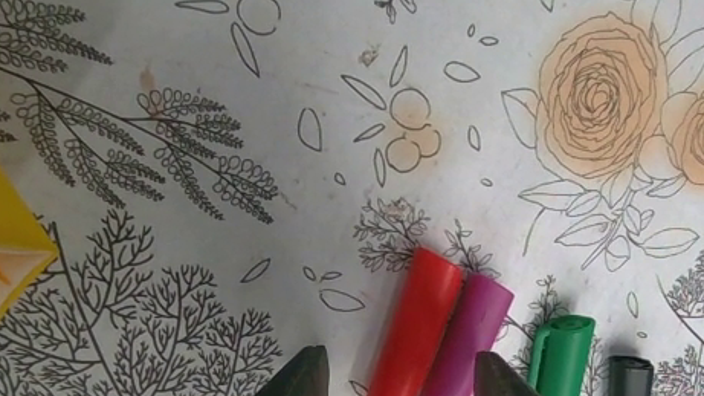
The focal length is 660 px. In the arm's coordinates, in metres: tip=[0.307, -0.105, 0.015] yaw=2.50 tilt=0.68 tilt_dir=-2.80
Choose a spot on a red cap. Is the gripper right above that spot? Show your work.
Red cap: pixel (426, 305)
Where the gripper would land: (396, 357)
Offset right in the picture ≈ 0.007 m
Offset up in the picture ≈ 0.012 m
Picture right, in the arm's axes = (cos(yaw), sin(yaw)) = (cos(2.50), sin(2.50)) = (-0.801, 0.598)
Picture up, in the arm's axes = (-sin(yaw), cos(yaw)) = (-0.598, -0.801)
Move = offset right * picture right + offset up * picture up = 0.007 * (-0.801, 0.598) + 0.012 * (-0.598, -0.801) = (-0.013, -0.005) m
Target = tip + move = (0.307, -0.105) + (-0.013, -0.005) = (0.294, -0.110) m
Length of the move = sqrt((-0.013)^2 + (-0.005)^2) = 0.014 m
Lined up (within 0.02 m)? 0.014 < 0.02, so yes
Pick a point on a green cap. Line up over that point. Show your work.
Green cap: pixel (565, 335)
Where the gripper would land: (396, 357)
Offset right in the picture ≈ 0.046 m
Offset up in the picture ≈ -0.001 m
Picture right, in the arm's axes = (cos(yaw), sin(yaw)) = (cos(2.50), sin(2.50)) = (-0.801, 0.598)
Picture up, in the arm's axes = (-sin(yaw), cos(yaw)) = (-0.598, -0.801)
Move = offset right * picture right + offset up * picture up = 0.046 * (-0.801, 0.598) + (-0.001) * (-0.598, -0.801) = (-0.036, 0.028) m
Target = tip + move = (0.307, -0.105) + (-0.036, 0.028) = (0.271, -0.077) m
Length of the move = sqrt((-0.036)^2 + 0.028^2) = 0.046 m
Lined up to begin with (within 0.02 m)? 0.046 >= 0.02, so no
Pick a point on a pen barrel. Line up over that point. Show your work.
Pen barrel: pixel (628, 367)
Where the gripper would land: (396, 357)
Offset right in the picture ≈ 0.069 m
Offset up in the picture ≈ -0.015 m
Picture right, in the arm's axes = (cos(yaw), sin(yaw)) = (cos(2.50), sin(2.50)) = (-0.801, 0.598)
Picture up, in the arm's axes = (-sin(yaw), cos(yaw)) = (-0.598, -0.801)
Move = offset right * picture right + offset up * picture up = 0.069 * (-0.801, 0.598) + (-0.015) * (-0.598, -0.801) = (-0.046, 0.053) m
Target = tip + move = (0.307, -0.105) + (-0.046, 0.053) = (0.261, -0.052) m
Length of the move = sqrt((-0.046)^2 + 0.053^2) = 0.070 m
Lined up to begin with (within 0.02 m)? 0.070 >= 0.02, so no
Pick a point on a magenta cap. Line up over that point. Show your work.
Magenta cap: pixel (484, 297)
Where the gripper would land: (396, 357)
Offset right in the picture ≈ 0.021 m
Offset up in the picture ≈ 0.013 m
Picture right, in the arm's axes = (cos(yaw), sin(yaw)) = (cos(2.50), sin(2.50)) = (-0.801, 0.598)
Picture up, in the arm's axes = (-sin(yaw), cos(yaw)) = (-0.598, -0.801)
Move = offset right * picture right + offset up * picture up = 0.021 * (-0.801, 0.598) + 0.013 * (-0.598, -0.801) = (-0.025, 0.002) m
Target = tip + move = (0.307, -0.105) + (-0.025, 0.002) = (0.282, -0.103) m
Length of the move = sqrt((-0.025)^2 + 0.002^2) = 0.025 m
Lined up to begin with (within 0.02 m)? 0.025 >= 0.02, so no
